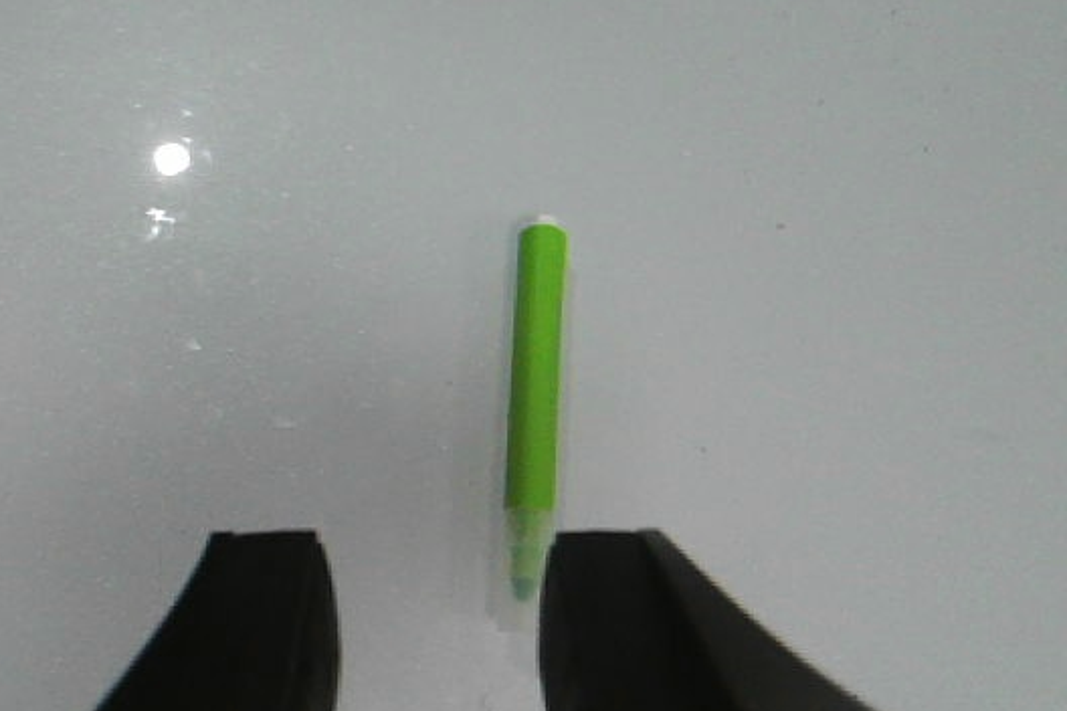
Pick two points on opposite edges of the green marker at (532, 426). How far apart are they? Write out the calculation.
True size ≈ 12.3 cm
Edges: (524, 599), (543, 219)
Size in the image = sqrt((543 - 524)^2 + (599 - 219)^2) = 380 px
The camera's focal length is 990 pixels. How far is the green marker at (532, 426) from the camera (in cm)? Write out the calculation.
Depth = focal length * true size / size in the image = 990 * 12.3 / 380 = 32.0 cm
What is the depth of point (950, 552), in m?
0.312
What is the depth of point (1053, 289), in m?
0.340
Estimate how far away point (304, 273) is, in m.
0.339
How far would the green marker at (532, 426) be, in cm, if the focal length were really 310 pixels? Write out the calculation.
Depth = focal length * true size / size in the image = 310 * 12.3 / 380 = 10.0 cm
